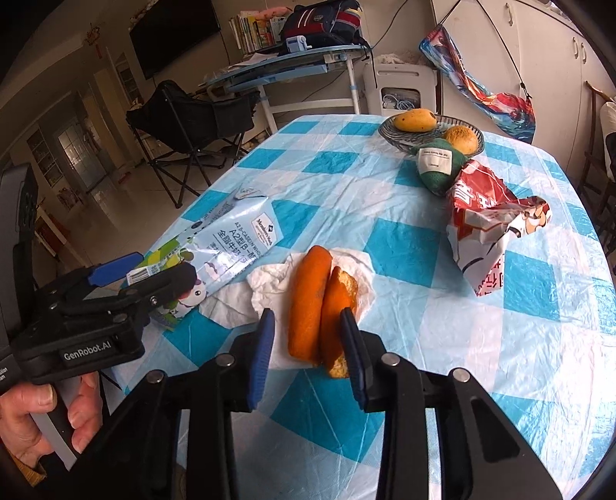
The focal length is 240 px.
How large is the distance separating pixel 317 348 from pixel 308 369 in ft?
0.06

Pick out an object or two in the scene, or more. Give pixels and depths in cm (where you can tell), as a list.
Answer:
- crumpled white tissue (266,285): 15.5 cm
- torn red-and-white snack bag (485,231): 10.5 cm
- glass dish (389,135)
- green pouch (435,165): 18.3 cm

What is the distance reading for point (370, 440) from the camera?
87mm

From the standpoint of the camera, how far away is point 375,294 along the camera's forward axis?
143 mm

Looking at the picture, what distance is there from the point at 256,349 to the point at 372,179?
20.0 centimetres

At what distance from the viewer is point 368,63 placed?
0.79 m

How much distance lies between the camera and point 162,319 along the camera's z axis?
0.477 feet

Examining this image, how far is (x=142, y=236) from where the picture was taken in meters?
1.23

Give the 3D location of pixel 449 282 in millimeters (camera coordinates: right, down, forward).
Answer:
(93, 16, 135)

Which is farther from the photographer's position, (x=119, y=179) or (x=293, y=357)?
(x=119, y=179)

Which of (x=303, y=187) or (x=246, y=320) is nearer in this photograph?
(x=246, y=320)

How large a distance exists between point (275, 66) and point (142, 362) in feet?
3.94

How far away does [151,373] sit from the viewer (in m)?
0.06

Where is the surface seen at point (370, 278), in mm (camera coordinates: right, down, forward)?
(39, 13, 145)

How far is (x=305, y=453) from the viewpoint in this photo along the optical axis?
3.49 inches

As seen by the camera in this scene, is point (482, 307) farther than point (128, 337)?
Yes

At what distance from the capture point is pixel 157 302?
10.6cm

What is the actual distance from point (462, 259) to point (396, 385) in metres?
0.10
